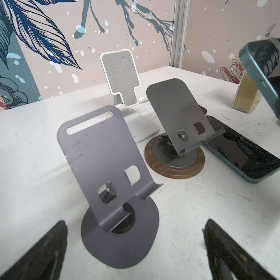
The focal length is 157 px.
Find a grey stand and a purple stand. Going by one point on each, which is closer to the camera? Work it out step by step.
Grey stand: at (175, 113), depth ~ 20.8 cm
Purple stand: at (104, 157), depth ~ 13.3 cm
Comparison: 13.3 < 20.8
Closer: purple stand
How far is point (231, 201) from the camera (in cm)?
19.3
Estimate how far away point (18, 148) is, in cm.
27.9
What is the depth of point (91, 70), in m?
0.532
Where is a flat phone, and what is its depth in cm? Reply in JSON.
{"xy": [243, 150], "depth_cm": 25.2}
